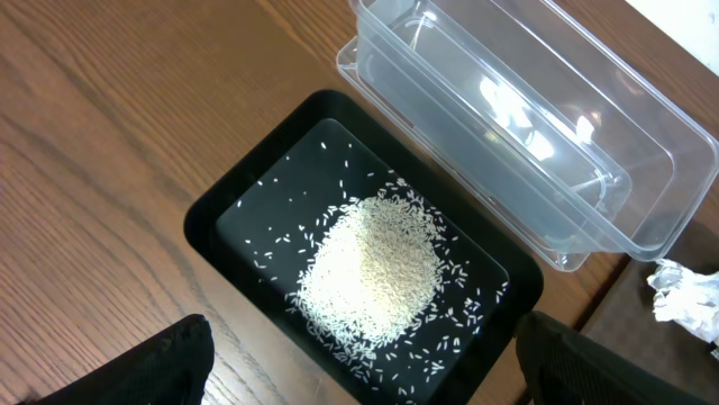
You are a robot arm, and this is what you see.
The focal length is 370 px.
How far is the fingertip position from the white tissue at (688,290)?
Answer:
0.404 m.
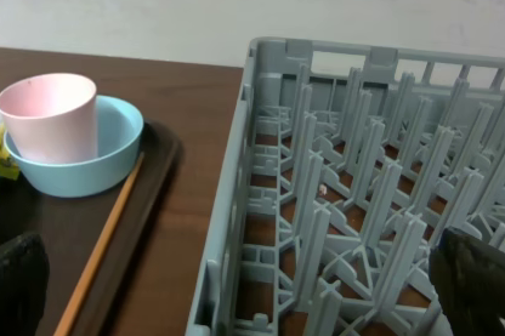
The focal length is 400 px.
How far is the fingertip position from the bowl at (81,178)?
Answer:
0.265 m.
